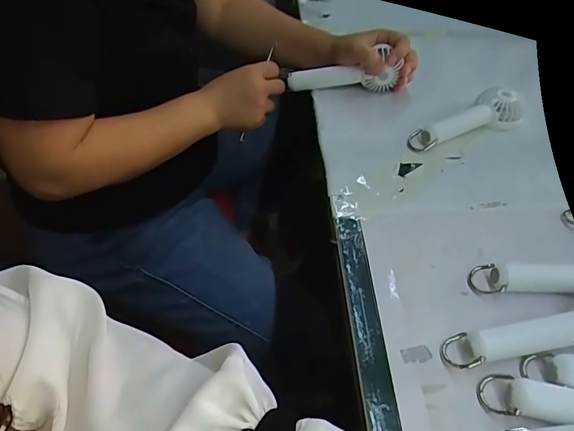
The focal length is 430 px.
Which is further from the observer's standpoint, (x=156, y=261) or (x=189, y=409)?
(x=156, y=261)

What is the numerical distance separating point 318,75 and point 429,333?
1.202ft

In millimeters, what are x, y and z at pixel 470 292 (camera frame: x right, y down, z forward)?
(159, 67, 378)

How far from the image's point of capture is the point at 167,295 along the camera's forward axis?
592 millimetres

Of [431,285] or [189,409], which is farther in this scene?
[431,285]

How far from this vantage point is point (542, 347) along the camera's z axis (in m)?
0.33

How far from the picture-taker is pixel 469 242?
1.369 ft

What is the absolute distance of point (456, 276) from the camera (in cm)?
38.9

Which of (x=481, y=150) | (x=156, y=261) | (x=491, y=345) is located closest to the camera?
(x=491, y=345)

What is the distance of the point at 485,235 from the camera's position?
0.42 meters

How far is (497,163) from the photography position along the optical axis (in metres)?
0.49

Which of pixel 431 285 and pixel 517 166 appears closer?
pixel 431 285

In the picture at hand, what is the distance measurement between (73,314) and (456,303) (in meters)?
0.29

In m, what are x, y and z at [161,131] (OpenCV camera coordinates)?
(-0.133, -0.090, 0.462)

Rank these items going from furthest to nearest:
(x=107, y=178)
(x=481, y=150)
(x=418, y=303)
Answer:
(x=481, y=150) > (x=107, y=178) > (x=418, y=303)

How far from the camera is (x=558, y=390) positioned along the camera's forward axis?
11.92 inches

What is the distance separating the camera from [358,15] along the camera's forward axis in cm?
81.2

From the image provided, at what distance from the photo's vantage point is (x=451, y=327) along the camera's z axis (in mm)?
352

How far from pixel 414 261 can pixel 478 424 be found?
0.14 m

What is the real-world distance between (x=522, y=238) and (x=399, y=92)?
254mm

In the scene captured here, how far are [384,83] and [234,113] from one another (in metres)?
0.20

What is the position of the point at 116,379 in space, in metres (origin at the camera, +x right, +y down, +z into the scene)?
(-0.100, 0.096, 0.255)

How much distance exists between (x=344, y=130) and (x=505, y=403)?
318 millimetres
